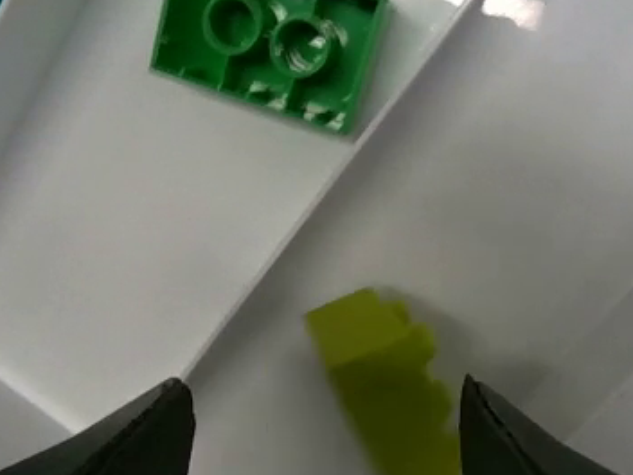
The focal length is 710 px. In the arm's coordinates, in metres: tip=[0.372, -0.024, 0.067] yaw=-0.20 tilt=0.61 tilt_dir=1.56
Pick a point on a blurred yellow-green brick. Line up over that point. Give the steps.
Blurred yellow-green brick: at (387, 389)
Going straight down, the gripper lands at: (344, 353)
Error right in the picture ≈ 0.011 m
Error up in the picture ≈ -0.009 m
Picture right, in the arm's axes = (cos(yaw), sin(yaw)) = (cos(-0.20), sin(-0.20)) = (0.980, -0.199)
Picture up, in the arm's axes = (-sin(yaw), cos(yaw)) = (0.199, 0.980)
Move = error right · picture right + error up · picture up = 0.011 · (0.980, -0.199) + (-0.009) · (0.199, 0.980) = (0.009, -0.011) m
Target = tip + move = (0.372, -0.024) + (0.009, -0.011) = (0.381, -0.035) m
Length of the move = √(0.009² + (-0.011)²) = 0.014 m
Lined up already (within 0.02 m)? 0.014 < 0.02, so yes
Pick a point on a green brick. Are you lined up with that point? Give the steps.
Green brick: at (270, 29)
Going straight down, the gripper lands at: (344, 353)
Error right in the picture ≈ -0.017 m
Error up in the picture ≈ 0.076 m
Picture right, in the arm's axes = (cos(yaw), sin(yaw)) = (cos(-0.20), sin(-0.20)) = (0.980, -0.199)
Picture up, in the arm's axes = (-sin(yaw), cos(yaw)) = (0.199, 0.980)
Move = error right · picture right + error up · picture up = -0.017 · (0.980, -0.199) + 0.076 · (0.199, 0.980) = (-0.002, 0.078) m
Target = tip + move = (0.372, -0.024) + (-0.002, 0.078) = (0.370, 0.054) m
Length of the move = √((-0.002)² + 0.078²) = 0.078 m
Lined up (within 0.02 m)? 0.078 ≥ 0.02, so no
